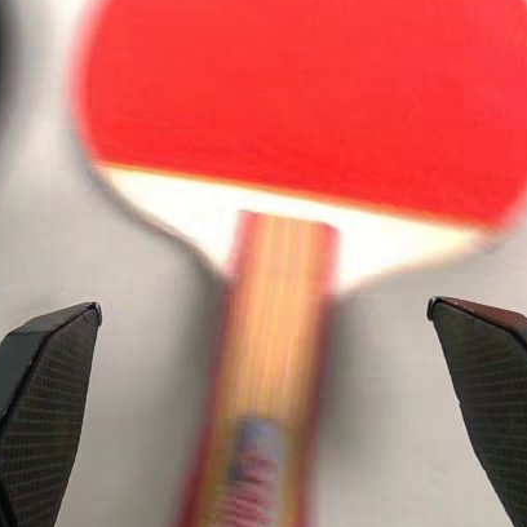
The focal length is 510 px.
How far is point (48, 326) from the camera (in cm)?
8.4
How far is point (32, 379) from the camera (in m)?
0.070
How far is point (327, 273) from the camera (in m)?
0.128
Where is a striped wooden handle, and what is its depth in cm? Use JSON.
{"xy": [243, 519], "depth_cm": 10.3}
